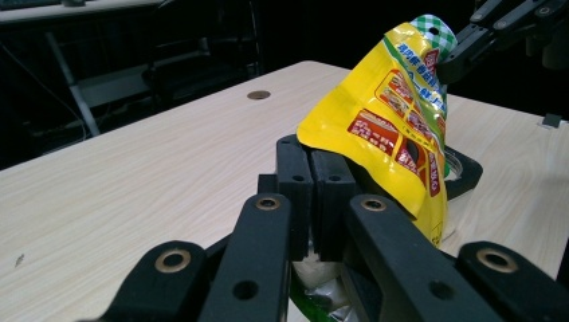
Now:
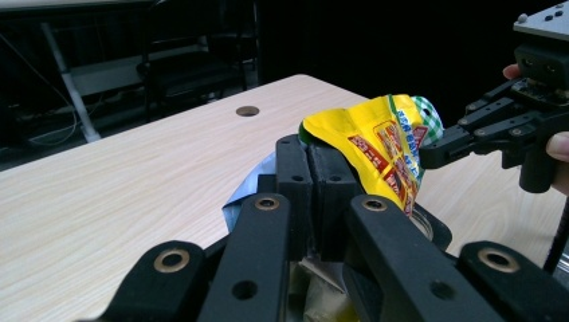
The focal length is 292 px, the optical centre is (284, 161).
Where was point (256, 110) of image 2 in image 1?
[267, 94]
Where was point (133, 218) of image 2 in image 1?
[158, 192]
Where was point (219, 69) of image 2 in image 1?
[223, 69]
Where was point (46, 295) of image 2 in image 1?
[81, 263]
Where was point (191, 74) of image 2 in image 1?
[196, 76]
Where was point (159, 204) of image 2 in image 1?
[182, 179]
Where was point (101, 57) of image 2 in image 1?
[106, 69]
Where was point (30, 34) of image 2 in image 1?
[37, 51]
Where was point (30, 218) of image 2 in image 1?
[57, 198]
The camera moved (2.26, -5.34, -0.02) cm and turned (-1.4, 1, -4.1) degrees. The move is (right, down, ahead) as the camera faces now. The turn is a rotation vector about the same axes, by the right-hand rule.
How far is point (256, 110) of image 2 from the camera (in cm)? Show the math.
Match in image 1: (267, 94)
Lens distortion: small
Corrected for the turn = (267, 94) rotated by (1.4, -1, 4.1) degrees = (267, 85)
Shift in y = 85 − 110 = -25 px
Pixels from centre = 85 − 161 = -76 px
Depth = (focal length × move down − pixels from centre × move ahead) ÷ shift = (292 × (-5.34) − (-76) × (-0.02)) ÷ (-25) = (-1559.28 − 1.52) ÷ (-25) = -1560.8 ÷ (-25) = 62.4 cm
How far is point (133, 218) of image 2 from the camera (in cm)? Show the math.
Match in image 1: (158, 192)
Lens distortion: small
Corrected for the turn = (158, 192) rotated by (1.4, -1, 4.1) degrees = (151, 176)
Shift in y = 176 − 218 = -42 px
Pixels from centre = 176 − 161 = 15 px
Depth = (focal length × move down − pixels from centre × move ahead) ÷ shift = (292 × (-5.34) − 15 × (-0.02)) ÷ (-42) = (-1559.28 − (-0.3)) ÷ (-42) = -1558.98 ÷ (-42) = 37.1 cm
